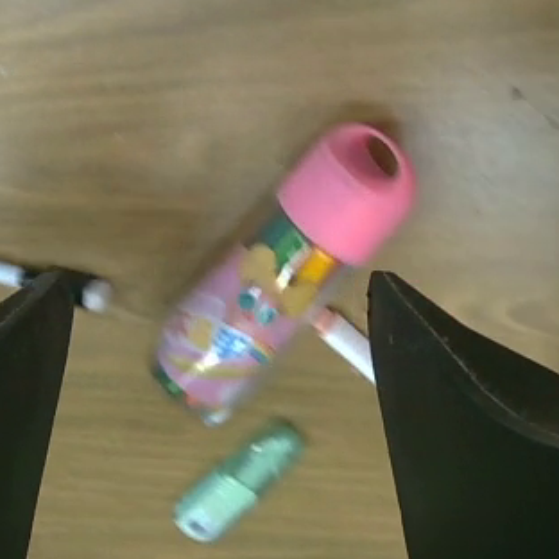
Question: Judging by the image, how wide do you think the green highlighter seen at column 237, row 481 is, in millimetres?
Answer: Just about 24 mm.

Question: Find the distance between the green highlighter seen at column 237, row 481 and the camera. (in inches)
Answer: Looks like 13.4 in.

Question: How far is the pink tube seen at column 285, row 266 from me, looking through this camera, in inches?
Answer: 10.2 in or so.

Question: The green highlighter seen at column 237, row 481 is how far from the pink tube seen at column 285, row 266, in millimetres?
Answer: Somewhere around 139 mm.

